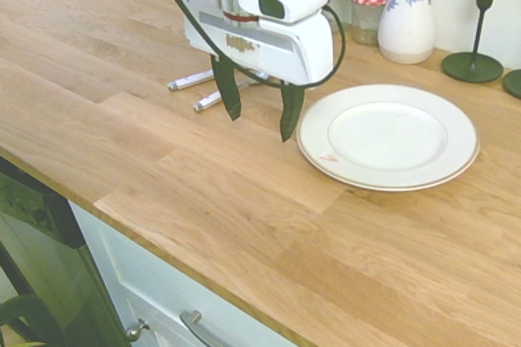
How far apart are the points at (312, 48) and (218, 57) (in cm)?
15.9
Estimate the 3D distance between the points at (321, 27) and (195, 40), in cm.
18.1
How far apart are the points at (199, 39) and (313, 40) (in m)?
0.172
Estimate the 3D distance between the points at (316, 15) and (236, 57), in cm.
11.8
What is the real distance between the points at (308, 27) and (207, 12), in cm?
14.3
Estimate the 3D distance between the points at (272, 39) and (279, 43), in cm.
0.9
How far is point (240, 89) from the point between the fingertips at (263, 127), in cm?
5.8
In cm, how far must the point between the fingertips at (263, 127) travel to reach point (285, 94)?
8.9
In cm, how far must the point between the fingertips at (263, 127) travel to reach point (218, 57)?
10.5
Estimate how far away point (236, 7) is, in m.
0.533
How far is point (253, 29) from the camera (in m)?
0.571
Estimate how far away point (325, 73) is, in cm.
56.4
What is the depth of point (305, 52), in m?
0.534
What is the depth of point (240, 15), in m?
0.553
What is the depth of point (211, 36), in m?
0.614
